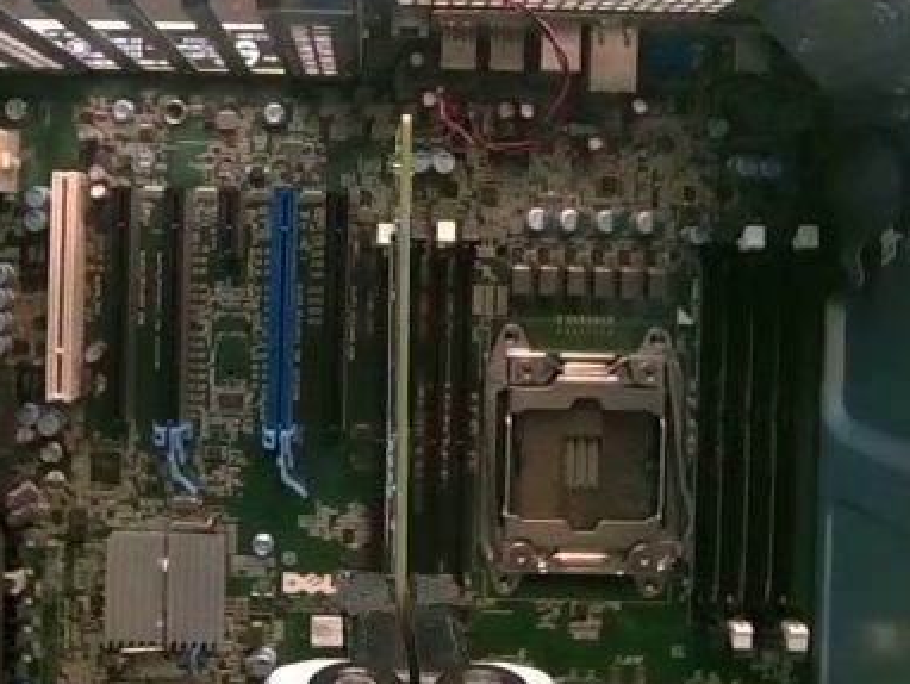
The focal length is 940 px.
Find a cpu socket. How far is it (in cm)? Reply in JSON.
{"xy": [582, 444], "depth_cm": 35.6}
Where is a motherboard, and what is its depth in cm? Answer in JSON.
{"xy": [544, 334], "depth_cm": 35.8}
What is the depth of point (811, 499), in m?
0.356
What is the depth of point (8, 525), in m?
0.354
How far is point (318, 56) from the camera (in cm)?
31.3
